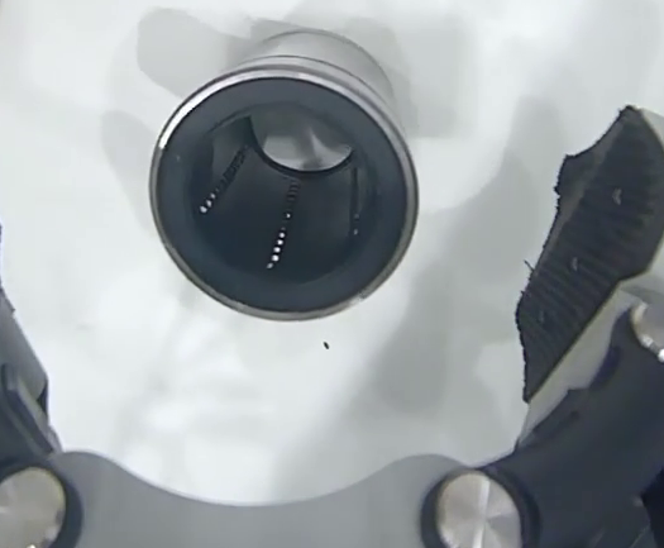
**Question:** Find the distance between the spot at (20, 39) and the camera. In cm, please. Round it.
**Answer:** Approximately 17 centimeters

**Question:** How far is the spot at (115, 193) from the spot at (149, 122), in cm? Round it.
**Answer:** Approximately 3 centimeters

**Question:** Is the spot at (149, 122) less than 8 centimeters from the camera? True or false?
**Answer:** False

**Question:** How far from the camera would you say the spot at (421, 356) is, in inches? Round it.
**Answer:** Approximately 8 inches

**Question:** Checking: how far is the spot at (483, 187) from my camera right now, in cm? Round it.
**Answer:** Approximately 18 centimeters

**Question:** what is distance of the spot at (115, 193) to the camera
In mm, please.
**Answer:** Approximately 191 millimeters

